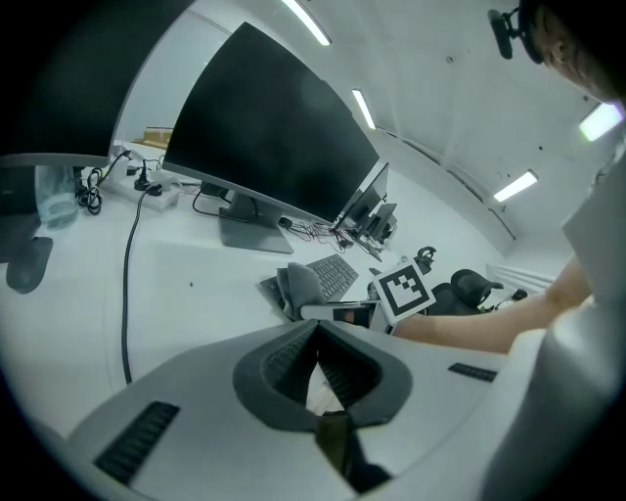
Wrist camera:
point 369,314 z distance from camera (cm): 18.3
point 424,180 or point 425,336 in front: point 425,336
point 331,309 distance from lens (cm): 20.3
depth of point 384,181 (cm): 70.7
farther of point 184,196 and point 205,142: point 184,196
real distance point 384,181 to point 205,142 (cm): 78.4
distance between point 424,180 and point 425,336 (cm): 436.8
